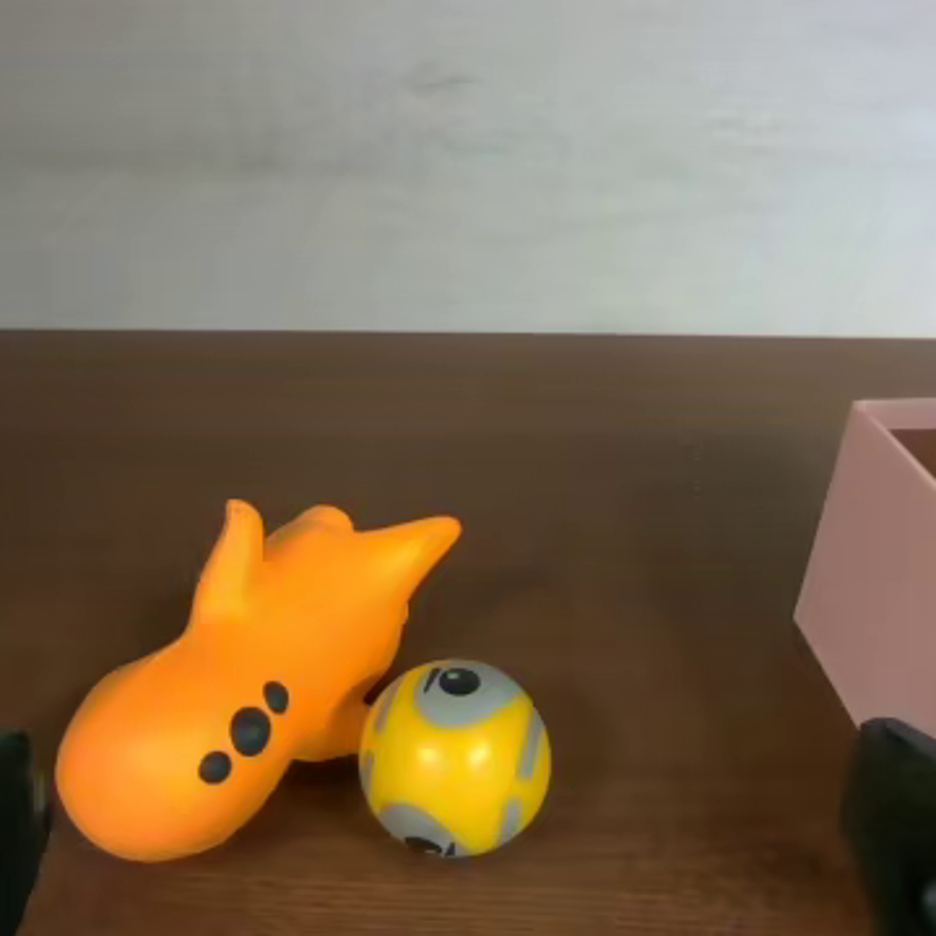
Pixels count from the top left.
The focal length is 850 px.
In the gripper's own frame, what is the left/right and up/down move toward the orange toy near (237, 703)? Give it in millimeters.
left: 63mm, down: 99mm
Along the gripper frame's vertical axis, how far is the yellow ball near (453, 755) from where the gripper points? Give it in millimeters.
down: 102mm
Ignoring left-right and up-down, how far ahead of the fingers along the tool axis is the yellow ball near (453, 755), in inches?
4.1in
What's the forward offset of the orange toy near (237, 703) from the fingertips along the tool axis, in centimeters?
12.2cm
